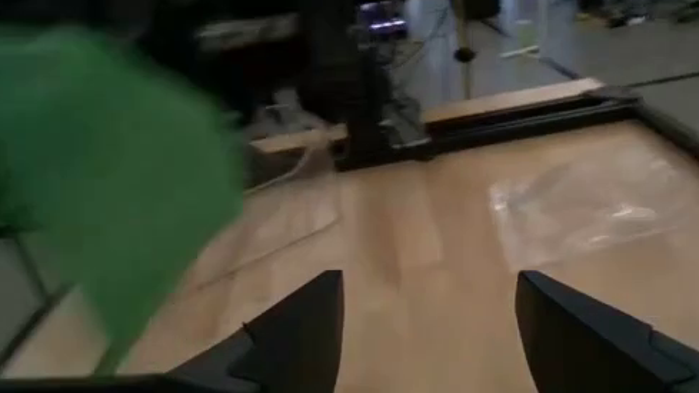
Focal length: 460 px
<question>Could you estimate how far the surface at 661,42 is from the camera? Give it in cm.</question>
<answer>Depth: 327.9cm.</answer>
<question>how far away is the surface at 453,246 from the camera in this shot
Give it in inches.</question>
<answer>The surface at 453,246 sits about 17.7in away.</answer>
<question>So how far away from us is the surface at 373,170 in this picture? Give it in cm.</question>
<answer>Roughly 62.4cm from the viewpoint.</answer>
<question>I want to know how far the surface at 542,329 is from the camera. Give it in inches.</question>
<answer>Looks like 3.4in.</answer>
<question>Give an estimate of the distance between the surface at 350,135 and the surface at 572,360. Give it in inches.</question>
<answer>Roughly 22.3in in a straight line.</answer>
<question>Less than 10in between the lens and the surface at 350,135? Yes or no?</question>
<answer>No</answer>
